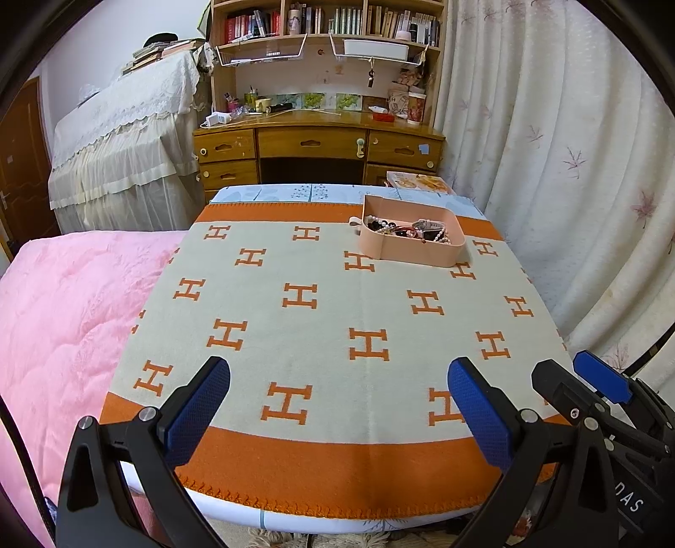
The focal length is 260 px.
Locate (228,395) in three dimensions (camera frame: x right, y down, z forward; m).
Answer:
(-0.116, 0.118, 0.245)

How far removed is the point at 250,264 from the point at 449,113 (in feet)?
3.65

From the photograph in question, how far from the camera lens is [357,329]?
1.025ft

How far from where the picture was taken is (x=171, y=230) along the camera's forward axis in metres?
1.22

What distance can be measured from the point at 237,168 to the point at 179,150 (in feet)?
1.15

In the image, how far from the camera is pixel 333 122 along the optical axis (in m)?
0.97

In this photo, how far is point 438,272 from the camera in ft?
1.28

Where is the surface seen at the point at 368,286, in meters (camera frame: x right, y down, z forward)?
(0.046, 0.000, 0.367)

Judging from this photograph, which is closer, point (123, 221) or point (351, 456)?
point (351, 456)

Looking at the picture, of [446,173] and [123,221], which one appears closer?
[446,173]

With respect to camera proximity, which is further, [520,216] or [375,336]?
[520,216]

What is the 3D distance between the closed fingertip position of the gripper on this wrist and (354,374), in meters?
0.15

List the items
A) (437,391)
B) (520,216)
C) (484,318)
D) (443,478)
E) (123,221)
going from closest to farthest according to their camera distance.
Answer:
(443,478) → (437,391) → (484,318) → (520,216) → (123,221)

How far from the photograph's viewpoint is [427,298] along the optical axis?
1.158 ft

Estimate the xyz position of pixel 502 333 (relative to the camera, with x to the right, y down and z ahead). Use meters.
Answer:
(0.236, 0.067, 0.309)

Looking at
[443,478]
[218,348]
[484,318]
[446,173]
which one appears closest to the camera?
[443,478]

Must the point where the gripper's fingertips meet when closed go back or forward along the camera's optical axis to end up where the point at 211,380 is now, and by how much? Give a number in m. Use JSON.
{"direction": "back", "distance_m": 0.039}

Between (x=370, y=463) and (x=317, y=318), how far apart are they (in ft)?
0.60

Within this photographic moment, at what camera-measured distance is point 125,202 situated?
3.512 feet

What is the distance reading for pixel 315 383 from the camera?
0.26 m

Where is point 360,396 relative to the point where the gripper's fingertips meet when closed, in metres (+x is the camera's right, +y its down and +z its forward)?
(0.026, 0.081, 0.123)

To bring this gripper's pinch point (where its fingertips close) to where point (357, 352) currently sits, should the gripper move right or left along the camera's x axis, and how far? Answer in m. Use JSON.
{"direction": "right", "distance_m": 0.025}

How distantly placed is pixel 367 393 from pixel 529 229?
1.712 feet

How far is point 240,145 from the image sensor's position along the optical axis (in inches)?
39.87

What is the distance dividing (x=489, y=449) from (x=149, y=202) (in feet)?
5.17

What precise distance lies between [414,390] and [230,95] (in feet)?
5.53

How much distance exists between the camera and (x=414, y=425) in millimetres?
229
